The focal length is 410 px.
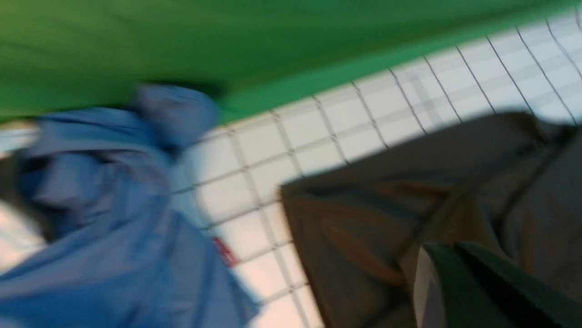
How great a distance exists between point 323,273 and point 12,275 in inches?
8.81

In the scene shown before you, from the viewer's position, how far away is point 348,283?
14.18 inches

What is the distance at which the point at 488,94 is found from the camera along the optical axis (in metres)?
0.464

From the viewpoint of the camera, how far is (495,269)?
0.324 feet

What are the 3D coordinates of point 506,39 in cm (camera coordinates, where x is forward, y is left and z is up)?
(49.6, -25.7, 15.6)

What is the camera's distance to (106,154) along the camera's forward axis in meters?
0.299

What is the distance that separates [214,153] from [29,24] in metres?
0.181

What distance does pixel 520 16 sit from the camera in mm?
500

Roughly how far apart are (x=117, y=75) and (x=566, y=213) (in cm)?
39.7

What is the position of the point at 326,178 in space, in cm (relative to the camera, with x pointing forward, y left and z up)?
(38.2, -3.2, -0.9)

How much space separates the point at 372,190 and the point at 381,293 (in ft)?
0.303

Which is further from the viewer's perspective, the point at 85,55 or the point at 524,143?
the point at 524,143

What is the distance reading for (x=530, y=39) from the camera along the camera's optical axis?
1.652 feet

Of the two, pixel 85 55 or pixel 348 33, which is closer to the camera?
pixel 85 55

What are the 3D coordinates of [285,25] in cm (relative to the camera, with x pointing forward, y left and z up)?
(33.2, 0.5, 11.6)

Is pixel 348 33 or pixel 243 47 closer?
pixel 243 47

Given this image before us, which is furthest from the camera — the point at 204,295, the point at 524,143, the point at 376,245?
the point at 524,143

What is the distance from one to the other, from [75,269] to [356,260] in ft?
0.730

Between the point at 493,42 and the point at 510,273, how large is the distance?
46.8cm

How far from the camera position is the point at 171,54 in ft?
0.988

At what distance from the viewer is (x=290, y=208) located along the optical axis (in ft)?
1.183

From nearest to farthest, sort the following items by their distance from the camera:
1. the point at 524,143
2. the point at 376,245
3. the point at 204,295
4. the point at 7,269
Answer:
1. the point at 7,269
2. the point at 204,295
3. the point at 376,245
4. the point at 524,143

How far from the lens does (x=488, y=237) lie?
350mm
